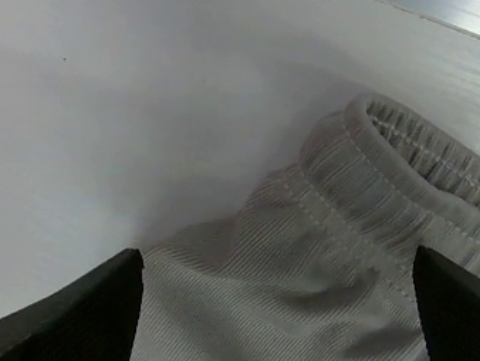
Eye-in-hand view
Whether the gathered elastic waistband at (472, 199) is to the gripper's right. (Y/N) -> Y
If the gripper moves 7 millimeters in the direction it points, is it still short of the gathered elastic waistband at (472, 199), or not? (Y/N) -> Y
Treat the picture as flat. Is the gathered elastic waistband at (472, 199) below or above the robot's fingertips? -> above
